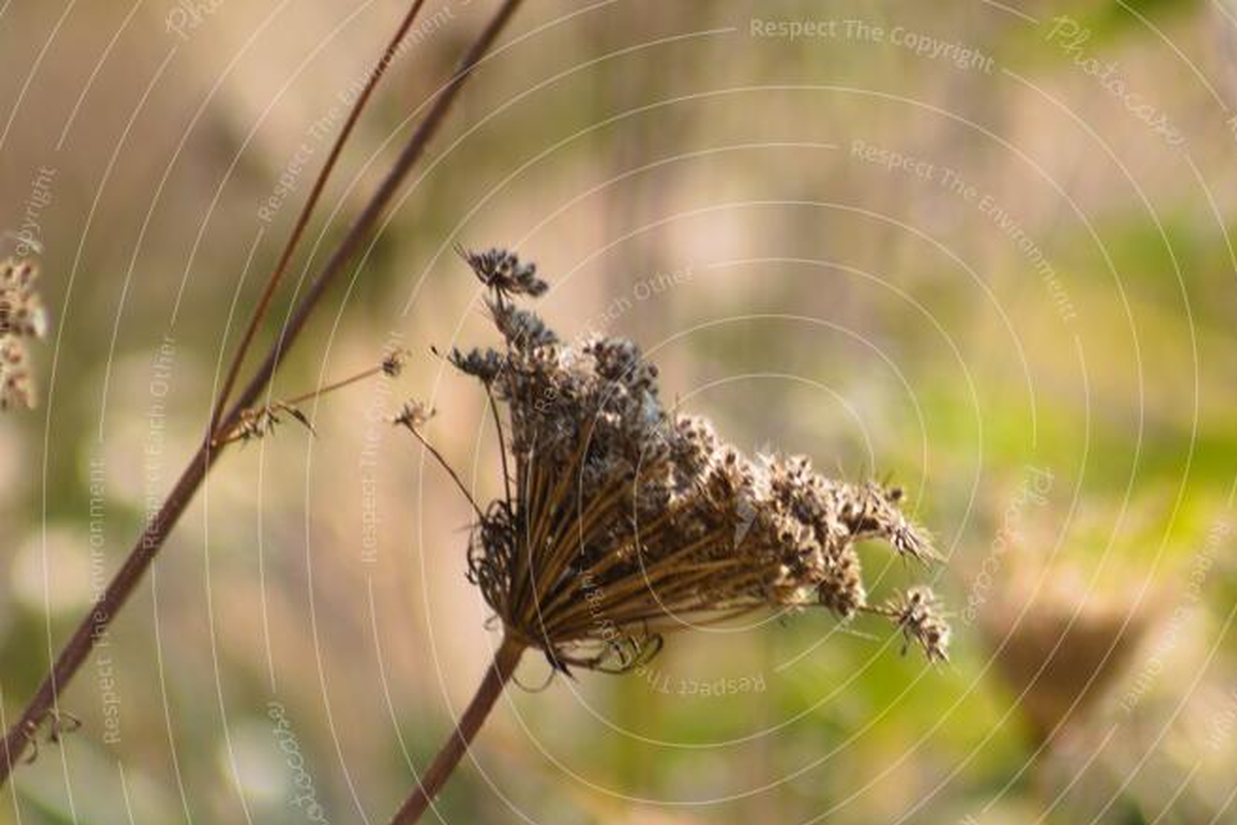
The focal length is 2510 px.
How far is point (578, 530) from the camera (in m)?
0.259
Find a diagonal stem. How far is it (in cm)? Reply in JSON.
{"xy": [400, 824], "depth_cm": 26.1}
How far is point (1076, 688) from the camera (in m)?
0.369
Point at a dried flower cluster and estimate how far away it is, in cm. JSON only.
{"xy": [650, 503], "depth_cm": 26.3}
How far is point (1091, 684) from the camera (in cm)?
37.0
